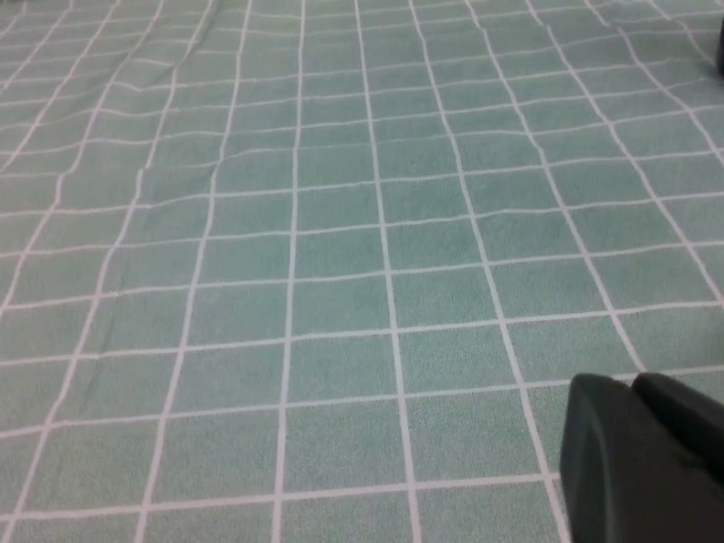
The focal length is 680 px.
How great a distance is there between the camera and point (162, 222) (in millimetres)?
371

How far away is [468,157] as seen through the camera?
39.1cm

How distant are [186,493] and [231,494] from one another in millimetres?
17

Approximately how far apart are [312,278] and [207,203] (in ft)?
0.308

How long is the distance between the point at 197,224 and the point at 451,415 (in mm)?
181

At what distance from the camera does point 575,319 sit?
289 mm

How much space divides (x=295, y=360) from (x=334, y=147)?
0.170m

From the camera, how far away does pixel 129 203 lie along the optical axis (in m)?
0.388

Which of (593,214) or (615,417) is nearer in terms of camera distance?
(615,417)

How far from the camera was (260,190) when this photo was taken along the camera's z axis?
385mm

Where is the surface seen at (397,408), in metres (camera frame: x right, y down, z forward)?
(0.015, 0.050, 0.263)

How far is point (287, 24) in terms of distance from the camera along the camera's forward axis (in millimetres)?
571

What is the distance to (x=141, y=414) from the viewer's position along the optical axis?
0.895ft

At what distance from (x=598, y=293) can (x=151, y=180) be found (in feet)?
0.849

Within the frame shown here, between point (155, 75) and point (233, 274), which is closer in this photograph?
point (233, 274)

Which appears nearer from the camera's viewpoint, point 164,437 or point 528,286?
point 164,437

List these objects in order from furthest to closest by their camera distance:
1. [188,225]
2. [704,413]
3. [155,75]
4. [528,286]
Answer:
[155,75], [188,225], [528,286], [704,413]

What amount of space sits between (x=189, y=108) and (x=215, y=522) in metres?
0.317

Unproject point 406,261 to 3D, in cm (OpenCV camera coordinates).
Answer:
(2.4, -0.9, 32.7)

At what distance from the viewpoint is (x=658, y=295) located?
0.296 metres

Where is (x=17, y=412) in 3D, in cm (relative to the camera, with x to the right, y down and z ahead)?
(-13.8, 5.4, 28.0)

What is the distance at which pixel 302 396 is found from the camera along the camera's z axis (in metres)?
0.272

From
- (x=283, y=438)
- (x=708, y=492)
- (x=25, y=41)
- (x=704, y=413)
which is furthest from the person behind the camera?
(x=25, y=41)
